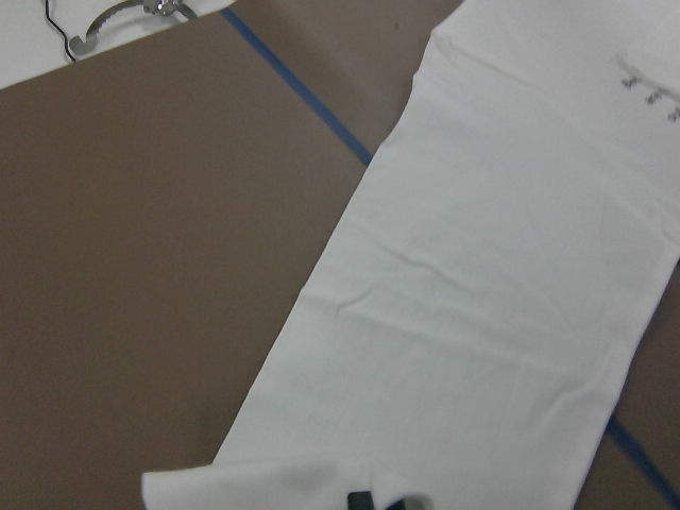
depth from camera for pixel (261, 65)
Estimated at 17.0 in.

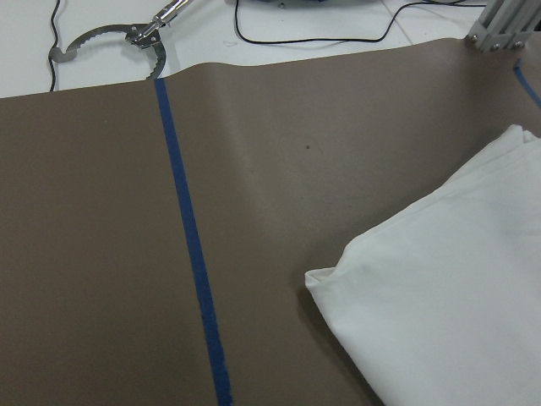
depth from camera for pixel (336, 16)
Estimated at 25.8 in.

